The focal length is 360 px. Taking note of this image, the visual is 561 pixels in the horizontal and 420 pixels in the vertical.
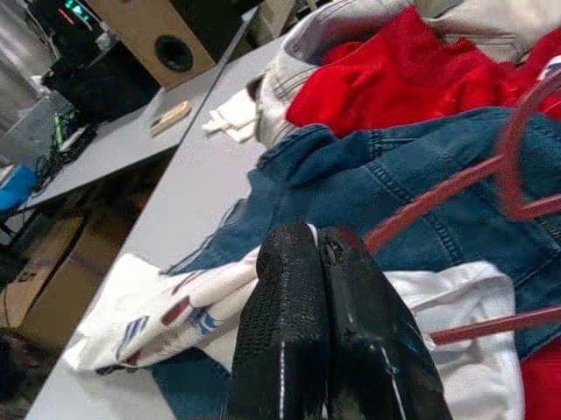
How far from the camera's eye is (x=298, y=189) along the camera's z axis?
0.297 meters

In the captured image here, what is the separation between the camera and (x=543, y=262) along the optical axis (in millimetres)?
208

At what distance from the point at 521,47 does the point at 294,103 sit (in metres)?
0.246

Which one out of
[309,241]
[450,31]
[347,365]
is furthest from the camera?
[450,31]

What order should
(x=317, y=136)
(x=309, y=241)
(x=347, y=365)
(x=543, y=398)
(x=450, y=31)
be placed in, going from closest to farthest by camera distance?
(x=347, y=365), (x=309, y=241), (x=543, y=398), (x=317, y=136), (x=450, y=31)

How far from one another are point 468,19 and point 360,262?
1.310ft

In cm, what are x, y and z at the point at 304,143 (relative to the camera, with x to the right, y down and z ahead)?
(1.4, -5.0, 26.3)

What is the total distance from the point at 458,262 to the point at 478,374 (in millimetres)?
70

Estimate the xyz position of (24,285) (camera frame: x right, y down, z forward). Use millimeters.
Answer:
(-845, 236, 1159)

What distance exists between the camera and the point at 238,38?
3.357ft

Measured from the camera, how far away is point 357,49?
0.351m

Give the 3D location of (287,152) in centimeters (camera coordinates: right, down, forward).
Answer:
(0.2, -4.3, 26.0)

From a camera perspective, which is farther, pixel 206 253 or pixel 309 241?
pixel 206 253

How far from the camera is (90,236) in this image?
1.217m

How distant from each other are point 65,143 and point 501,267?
51.78 inches

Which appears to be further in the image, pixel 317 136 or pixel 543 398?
pixel 317 136

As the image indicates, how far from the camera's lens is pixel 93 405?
40.3 cm

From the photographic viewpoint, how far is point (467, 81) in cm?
29.3

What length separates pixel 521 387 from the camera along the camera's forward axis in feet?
0.642

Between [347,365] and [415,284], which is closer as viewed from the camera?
[347,365]

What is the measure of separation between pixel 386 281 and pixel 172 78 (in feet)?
3.603

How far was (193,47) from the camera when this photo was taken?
94.1 cm
